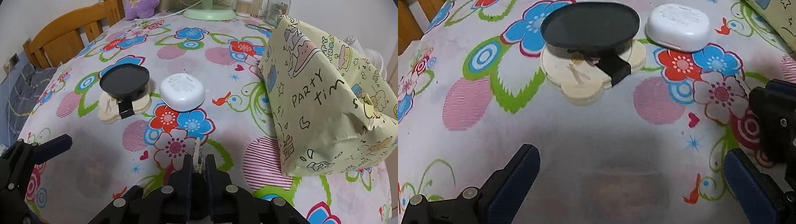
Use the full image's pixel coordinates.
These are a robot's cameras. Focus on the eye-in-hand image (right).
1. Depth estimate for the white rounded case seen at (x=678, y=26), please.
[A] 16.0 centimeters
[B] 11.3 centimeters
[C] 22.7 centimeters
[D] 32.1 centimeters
[A]
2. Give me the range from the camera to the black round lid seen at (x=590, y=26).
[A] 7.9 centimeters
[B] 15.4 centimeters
[B]
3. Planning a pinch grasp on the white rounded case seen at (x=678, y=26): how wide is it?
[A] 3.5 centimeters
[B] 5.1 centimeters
[B]
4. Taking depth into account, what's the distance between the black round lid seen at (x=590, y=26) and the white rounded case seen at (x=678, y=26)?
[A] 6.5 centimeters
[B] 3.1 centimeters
[A]
